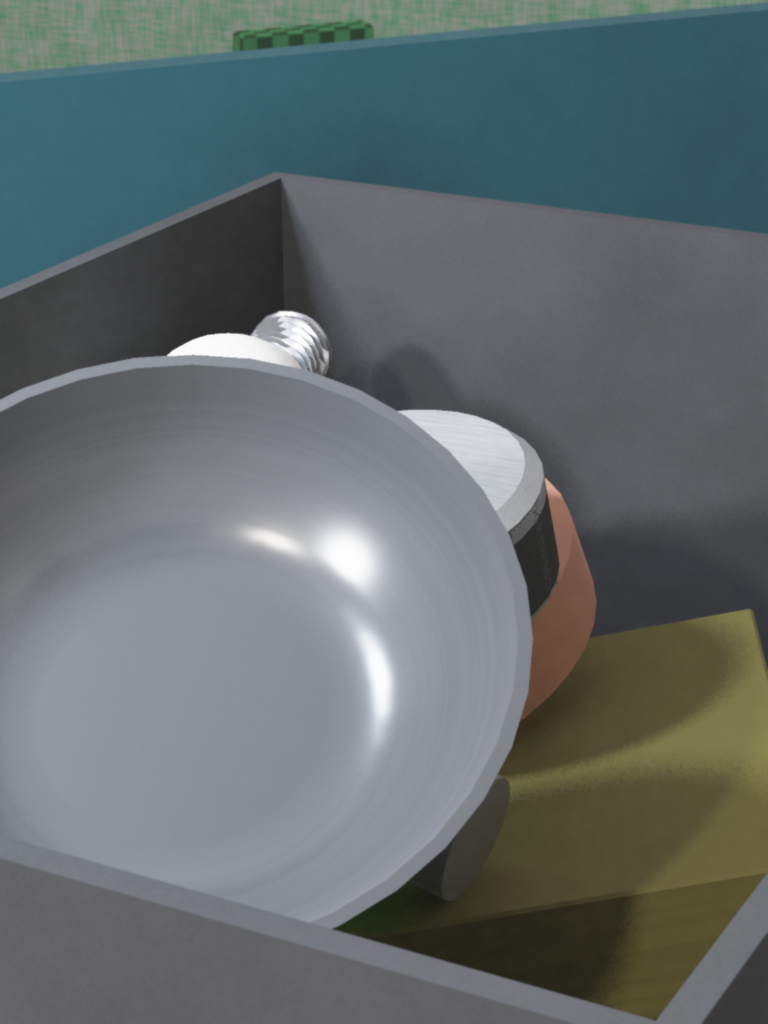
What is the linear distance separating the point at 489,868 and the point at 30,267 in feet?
2.240

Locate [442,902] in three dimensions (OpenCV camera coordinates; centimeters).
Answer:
(1.3, 8.7, 53.9)

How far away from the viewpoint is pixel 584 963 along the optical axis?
530 millimetres

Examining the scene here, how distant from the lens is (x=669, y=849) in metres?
0.540

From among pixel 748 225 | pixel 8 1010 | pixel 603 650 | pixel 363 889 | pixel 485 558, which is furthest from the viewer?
pixel 748 225

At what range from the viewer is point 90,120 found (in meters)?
1.160

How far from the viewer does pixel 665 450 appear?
74.4 cm

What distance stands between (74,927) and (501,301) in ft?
1.349

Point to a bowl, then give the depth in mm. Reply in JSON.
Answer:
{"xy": [248, 632], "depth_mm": 529}

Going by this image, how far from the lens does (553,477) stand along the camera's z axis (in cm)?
76.6

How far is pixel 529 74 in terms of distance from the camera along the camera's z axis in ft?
4.099

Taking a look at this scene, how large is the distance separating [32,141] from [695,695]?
626 mm

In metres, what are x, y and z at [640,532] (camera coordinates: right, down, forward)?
(0.081, 0.006, 0.758)

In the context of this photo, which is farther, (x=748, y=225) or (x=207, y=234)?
(x=748, y=225)

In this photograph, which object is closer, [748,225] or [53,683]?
[53,683]

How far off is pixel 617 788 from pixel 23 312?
0.708ft

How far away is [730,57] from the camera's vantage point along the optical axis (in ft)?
4.252

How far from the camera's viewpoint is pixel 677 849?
539mm
